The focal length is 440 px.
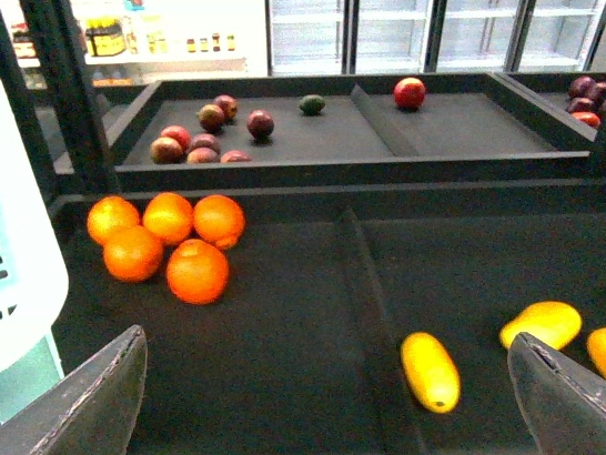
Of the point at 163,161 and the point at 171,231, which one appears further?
the point at 163,161

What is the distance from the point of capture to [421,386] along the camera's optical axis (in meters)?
0.511

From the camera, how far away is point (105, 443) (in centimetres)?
7.9

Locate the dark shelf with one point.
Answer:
(270, 420)

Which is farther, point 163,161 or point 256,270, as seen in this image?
point 163,161

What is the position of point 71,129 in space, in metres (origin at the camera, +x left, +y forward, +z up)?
(0.382, 0.721, 0.162)

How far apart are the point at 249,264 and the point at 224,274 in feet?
0.291

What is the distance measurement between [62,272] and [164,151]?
2.584ft

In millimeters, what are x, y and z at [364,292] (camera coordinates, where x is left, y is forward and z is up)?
(-92, 664, -98)

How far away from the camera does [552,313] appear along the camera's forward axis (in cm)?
58.3

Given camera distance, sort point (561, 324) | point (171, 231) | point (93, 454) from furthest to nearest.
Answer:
point (171, 231) → point (561, 324) → point (93, 454)

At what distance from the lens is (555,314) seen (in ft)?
1.911

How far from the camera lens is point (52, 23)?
61.7 centimetres

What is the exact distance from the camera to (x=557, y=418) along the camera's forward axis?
0.083 m

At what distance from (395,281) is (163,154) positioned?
0.559 meters

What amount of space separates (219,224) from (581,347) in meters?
0.564

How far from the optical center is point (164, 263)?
0.722 meters

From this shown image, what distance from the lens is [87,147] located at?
75.3 cm
